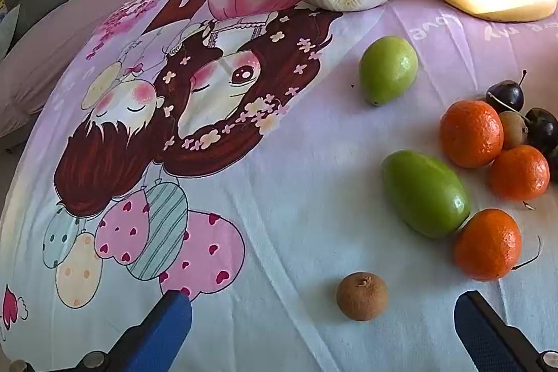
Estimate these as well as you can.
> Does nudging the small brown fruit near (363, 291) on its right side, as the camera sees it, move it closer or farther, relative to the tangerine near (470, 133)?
farther
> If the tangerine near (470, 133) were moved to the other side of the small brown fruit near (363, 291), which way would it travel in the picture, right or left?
left
